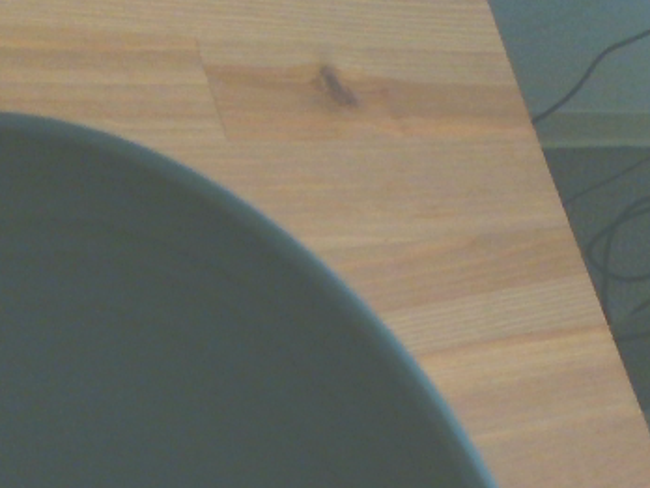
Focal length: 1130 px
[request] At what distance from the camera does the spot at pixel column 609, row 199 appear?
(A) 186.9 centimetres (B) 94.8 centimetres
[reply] (A)
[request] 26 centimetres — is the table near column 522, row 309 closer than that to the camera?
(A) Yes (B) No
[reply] (B)
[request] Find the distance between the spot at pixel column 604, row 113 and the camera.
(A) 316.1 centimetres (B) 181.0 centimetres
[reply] (B)
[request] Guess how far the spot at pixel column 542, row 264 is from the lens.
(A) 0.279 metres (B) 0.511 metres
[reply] (B)
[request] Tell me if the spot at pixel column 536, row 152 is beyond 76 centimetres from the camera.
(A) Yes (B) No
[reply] (B)
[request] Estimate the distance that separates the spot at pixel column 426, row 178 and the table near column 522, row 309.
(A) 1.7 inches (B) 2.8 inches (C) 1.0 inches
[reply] (B)
